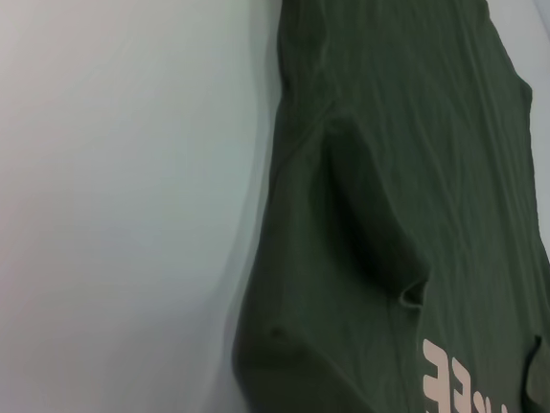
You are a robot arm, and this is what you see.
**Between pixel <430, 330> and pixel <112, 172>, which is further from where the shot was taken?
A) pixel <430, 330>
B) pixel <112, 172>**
A

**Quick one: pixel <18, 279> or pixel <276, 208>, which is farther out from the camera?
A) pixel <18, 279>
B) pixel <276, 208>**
B

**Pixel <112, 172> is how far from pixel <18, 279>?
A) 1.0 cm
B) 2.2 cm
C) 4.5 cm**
C

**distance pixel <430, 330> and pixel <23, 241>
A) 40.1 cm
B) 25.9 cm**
B

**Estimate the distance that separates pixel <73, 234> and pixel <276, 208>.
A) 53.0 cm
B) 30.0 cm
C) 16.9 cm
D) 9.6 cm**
D

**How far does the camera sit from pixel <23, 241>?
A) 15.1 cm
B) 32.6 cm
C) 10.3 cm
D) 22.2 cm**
A

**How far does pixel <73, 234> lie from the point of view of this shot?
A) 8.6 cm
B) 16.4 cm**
B

